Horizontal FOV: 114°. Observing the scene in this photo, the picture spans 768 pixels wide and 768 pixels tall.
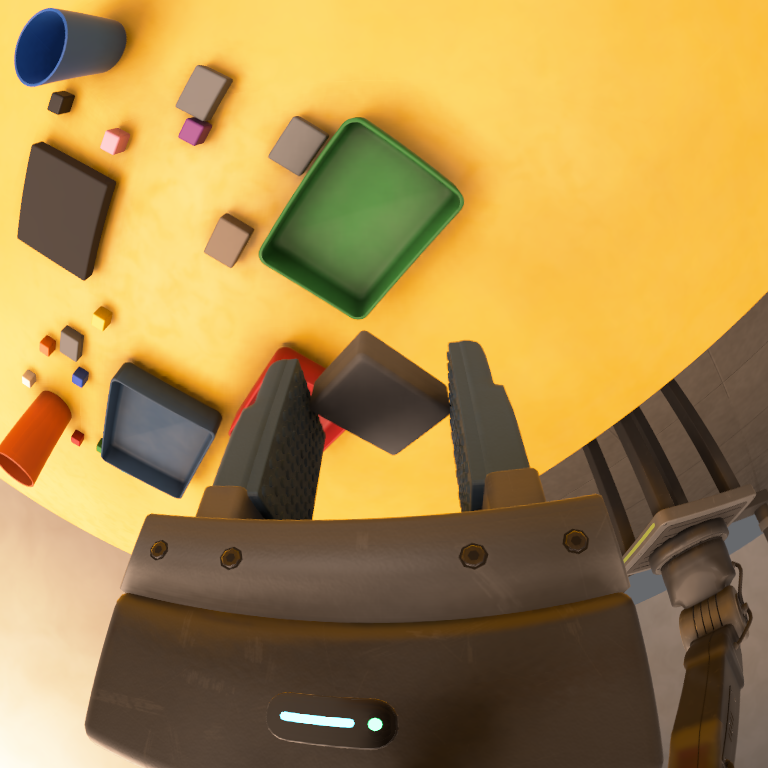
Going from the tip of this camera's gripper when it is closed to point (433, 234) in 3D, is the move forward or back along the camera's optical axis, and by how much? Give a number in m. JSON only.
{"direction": "forward", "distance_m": 0.128}

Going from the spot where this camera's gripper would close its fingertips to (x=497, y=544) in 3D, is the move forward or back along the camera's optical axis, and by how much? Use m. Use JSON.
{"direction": "back", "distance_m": 0.073}

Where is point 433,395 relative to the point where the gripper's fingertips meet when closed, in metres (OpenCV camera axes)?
(0.017, 0.000, -0.008)

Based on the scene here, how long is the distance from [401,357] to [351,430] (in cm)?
3.0

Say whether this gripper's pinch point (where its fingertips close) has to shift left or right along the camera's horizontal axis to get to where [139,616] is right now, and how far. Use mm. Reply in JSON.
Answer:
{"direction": "left", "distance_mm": 44}

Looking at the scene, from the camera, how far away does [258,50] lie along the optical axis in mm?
197

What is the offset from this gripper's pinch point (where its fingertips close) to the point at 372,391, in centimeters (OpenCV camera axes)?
(-0.2, -0.1, -1.2)

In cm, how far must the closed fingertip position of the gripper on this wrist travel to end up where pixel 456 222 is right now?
21.6

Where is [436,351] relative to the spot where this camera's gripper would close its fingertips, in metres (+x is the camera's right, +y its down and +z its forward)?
(0.053, -0.035, 0.243)

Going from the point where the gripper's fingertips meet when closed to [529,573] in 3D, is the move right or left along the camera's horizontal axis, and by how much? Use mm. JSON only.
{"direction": "right", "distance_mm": 24}

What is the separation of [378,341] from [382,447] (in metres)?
0.039

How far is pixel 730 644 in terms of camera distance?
0.782 feet

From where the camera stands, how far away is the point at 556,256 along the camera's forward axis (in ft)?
0.993

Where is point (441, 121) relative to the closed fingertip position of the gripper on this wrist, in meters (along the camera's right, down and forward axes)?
(0.043, -0.196, 0.105)

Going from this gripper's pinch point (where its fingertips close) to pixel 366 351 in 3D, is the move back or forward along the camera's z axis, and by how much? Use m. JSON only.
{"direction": "back", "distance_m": 0.019}

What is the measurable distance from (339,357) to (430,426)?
38 millimetres

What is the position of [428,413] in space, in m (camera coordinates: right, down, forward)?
(0.014, 0.010, 0.124)

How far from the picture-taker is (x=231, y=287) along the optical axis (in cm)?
33.1

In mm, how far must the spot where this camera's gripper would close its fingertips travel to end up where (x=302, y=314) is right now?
241

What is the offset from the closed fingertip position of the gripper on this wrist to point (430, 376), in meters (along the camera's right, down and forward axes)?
(0.017, -0.006, -0.001)
